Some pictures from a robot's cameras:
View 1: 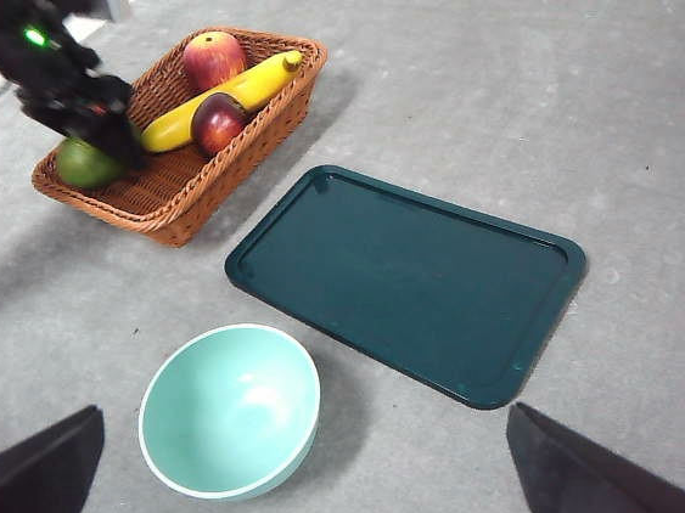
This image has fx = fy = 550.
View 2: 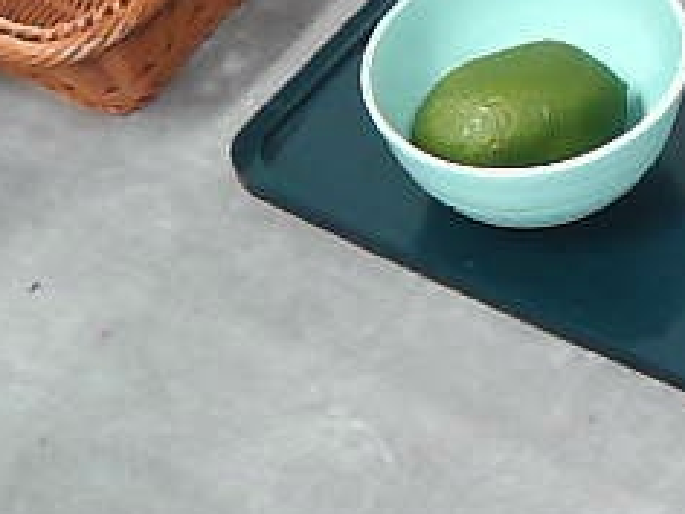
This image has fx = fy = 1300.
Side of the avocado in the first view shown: left.
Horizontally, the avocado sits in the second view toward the right.
